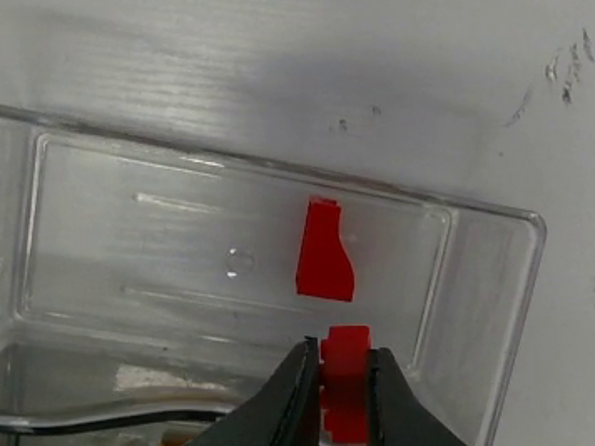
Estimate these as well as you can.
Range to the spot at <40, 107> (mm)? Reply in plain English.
Roughly 226 mm from the viewpoint.

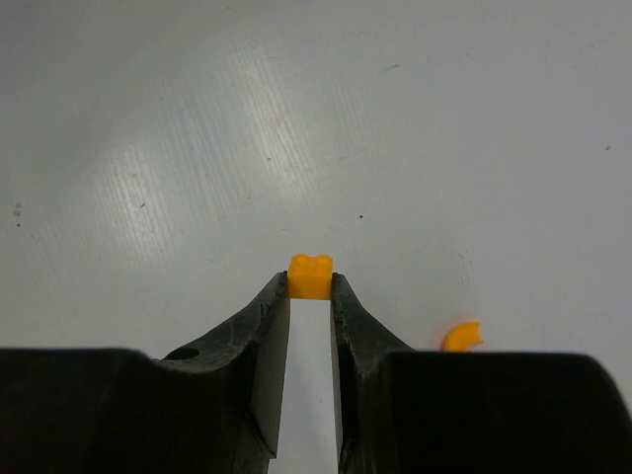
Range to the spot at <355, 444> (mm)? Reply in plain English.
Roughly 30 mm from the viewpoint.

